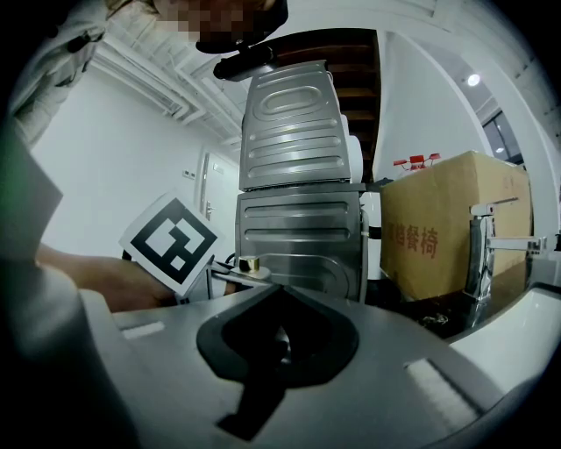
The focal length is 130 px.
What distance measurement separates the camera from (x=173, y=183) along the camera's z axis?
1.42 m

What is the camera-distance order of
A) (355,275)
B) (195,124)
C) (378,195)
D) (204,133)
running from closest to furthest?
(355,275)
(378,195)
(195,124)
(204,133)

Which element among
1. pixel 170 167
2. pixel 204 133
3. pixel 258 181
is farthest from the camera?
pixel 204 133

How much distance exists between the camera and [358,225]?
0.42 metres

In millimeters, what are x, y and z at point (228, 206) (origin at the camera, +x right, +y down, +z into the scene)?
(-1045, -313, 2456)

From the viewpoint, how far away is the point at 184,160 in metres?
1.54

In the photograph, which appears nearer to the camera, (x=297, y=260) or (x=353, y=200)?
(x=353, y=200)

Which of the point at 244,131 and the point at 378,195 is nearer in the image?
the point at 244,131

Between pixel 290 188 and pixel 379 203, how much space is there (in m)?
0.85

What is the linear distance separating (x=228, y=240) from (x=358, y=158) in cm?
247.0

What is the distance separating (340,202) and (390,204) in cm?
31.6

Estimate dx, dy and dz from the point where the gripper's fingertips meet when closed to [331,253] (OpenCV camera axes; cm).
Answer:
(18.4, 5.5, 34.2)

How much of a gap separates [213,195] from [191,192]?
41.0cm

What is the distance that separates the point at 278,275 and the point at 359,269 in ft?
1.01

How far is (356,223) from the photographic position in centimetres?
42.6

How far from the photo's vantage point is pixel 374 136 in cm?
125.1

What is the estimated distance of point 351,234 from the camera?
0.43 meters

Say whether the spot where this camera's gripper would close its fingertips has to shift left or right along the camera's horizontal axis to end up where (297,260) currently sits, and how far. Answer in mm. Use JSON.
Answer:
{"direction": "right", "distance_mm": 65}

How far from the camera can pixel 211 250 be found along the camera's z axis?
0.10 m

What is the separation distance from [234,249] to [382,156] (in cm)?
298.6

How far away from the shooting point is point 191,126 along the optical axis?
1537 mm

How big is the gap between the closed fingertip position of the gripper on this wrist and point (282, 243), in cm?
39.4

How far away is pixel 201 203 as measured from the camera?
1854 mm

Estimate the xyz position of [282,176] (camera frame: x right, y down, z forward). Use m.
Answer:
(0.002, -0.181, 0.505)

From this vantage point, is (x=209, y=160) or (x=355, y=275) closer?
(x=355, y=275)

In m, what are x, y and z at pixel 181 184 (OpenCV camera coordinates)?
(-1.391, -0.528, 1.545)

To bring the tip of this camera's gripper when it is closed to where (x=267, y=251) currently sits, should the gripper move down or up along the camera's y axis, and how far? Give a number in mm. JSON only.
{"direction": "down", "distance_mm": 60}
